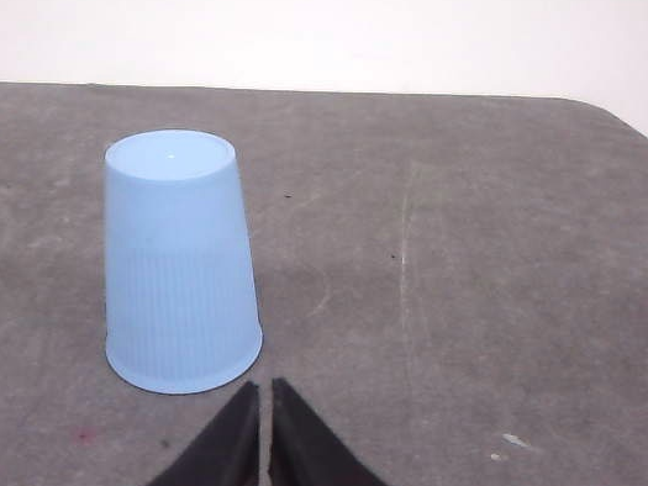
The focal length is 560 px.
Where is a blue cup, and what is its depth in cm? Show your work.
Pixel: (184, 334)
Endpoints: (180, 129), (184, 392)
Span in the image = sqrt((184 - 180)**2 + (392 - 129)**2) = 263 px
Real span ~ 12.5 cm
Depth = focal length * real span / span in the image = 560 * 12.5 / 263 = 26.6 cm
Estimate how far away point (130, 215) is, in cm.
23.3
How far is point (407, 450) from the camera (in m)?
0.247
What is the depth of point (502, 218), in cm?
42.8
